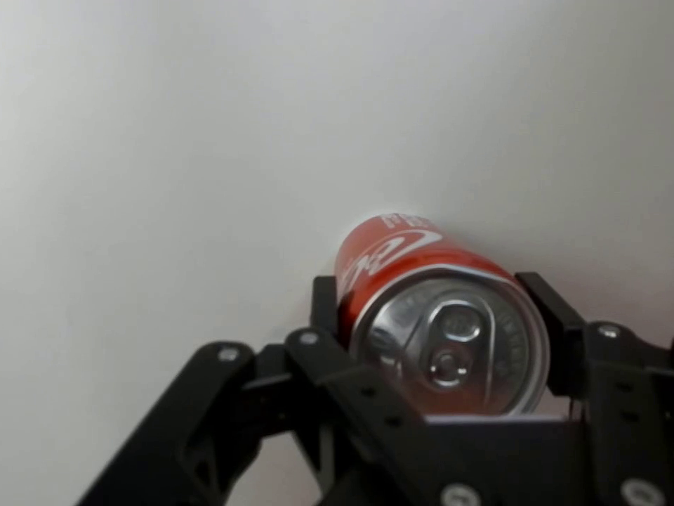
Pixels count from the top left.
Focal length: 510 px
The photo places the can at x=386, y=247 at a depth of 173 mm.
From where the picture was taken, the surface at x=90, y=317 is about 235 mm away.
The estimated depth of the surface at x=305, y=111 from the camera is 223 mm.
